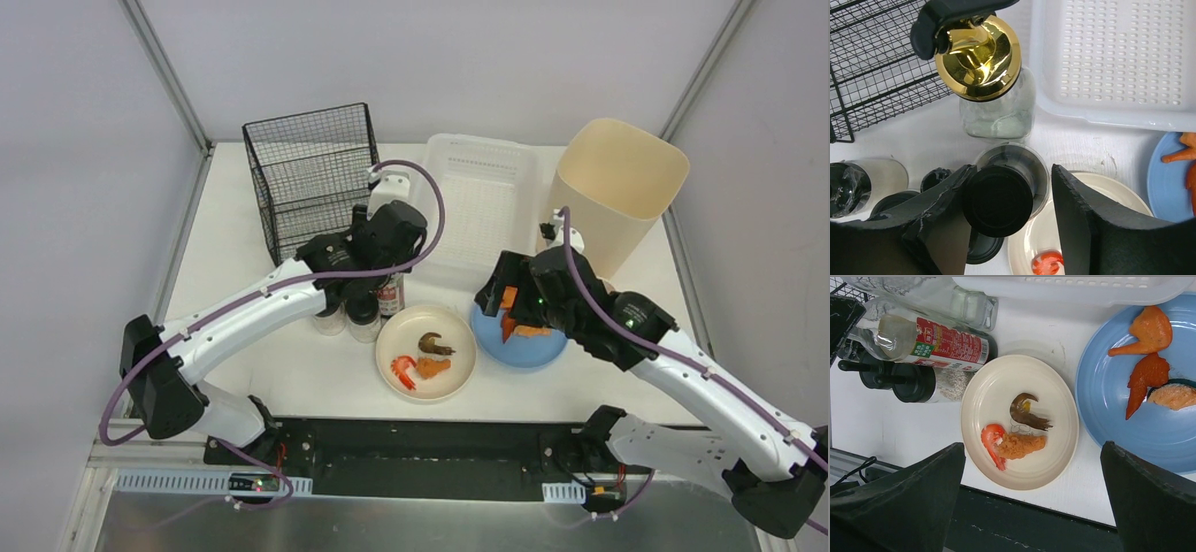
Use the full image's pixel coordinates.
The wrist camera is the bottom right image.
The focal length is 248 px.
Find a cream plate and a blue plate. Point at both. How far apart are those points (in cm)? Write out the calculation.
Cream plate: at (981, 400), depth: about 40.0 cm
Blue plate: at (1192, 443), depth: about 28.1 cm
Difference across the image: about 27.4 cm
Depth difference = 40.0 - 28.1 = 11.9 cm
Distance = sqrt(difference across the image^2 + depth difference^2) = sqrt(27.4^2 + 11.9^2) = 29.9 cm
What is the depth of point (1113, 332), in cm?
30.2
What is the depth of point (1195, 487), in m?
0.080
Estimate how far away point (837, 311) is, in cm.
18.9
